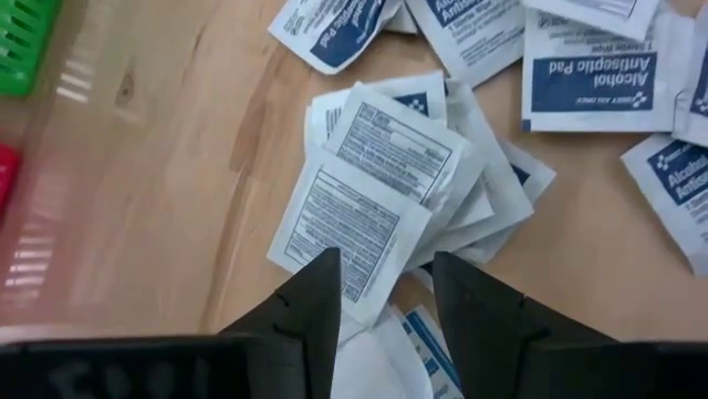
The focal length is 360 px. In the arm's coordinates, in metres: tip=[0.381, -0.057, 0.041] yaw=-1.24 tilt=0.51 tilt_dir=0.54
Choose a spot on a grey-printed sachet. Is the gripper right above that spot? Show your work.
Grey-printed sachet: at (353, 225)
Going straight down, the gripper lands at: (391, 264)
Gap right in the image ≈ -0.013 m
Gap up in the image ≈ 0.014 m
Image right, in the arm's axes = (cos(yaw), sin(yaw)) = (cos(-1.24), sin(-1.24)) = (0.325, -0.946)
Image up, in the arm's axes = (-sin(yaw), cos(yaw)) = (0.946, 0.325)
Move = gap right × image right + gap up × image up = -0.013 × (0.325, -0.946) + 0.014 × (0.946, 0.325) = (0.009, 0.017) m
New position = tip + move = (0.381, -0.057) + (0.009, 0.017) = (0.390, -0.040) m
Length of the move = √(0.009² + 0.017²) = 0.019 m
Lined up (within 0.02 m)? 0.019 < 0.02, so yes
